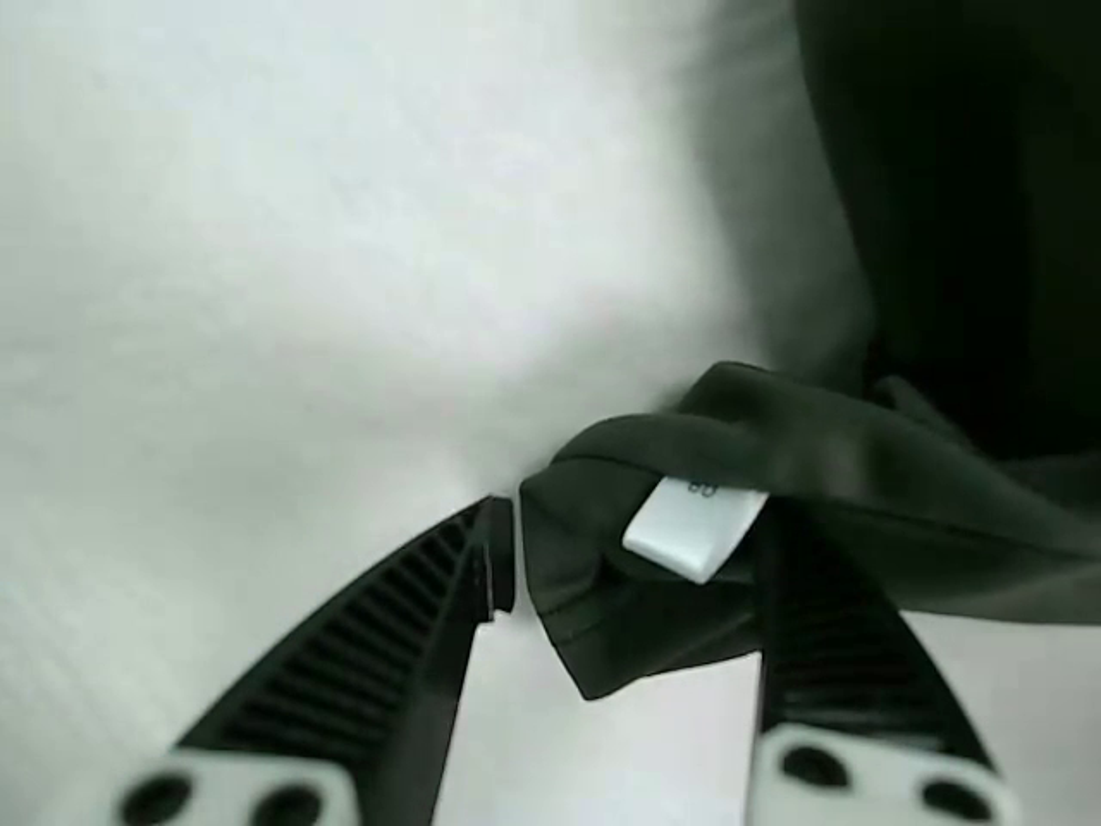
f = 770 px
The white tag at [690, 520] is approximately 1.5 centimetres in width.
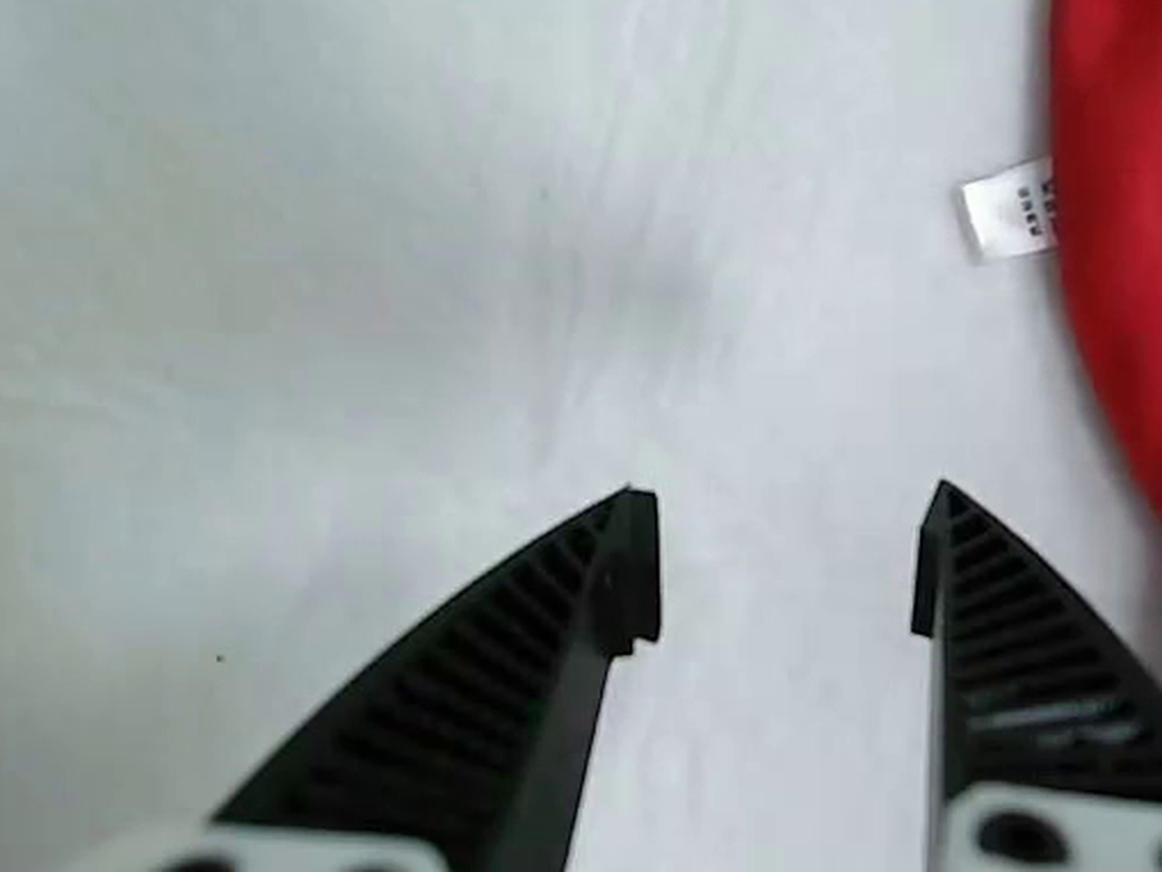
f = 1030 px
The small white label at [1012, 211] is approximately 1.6 centimetres in width.
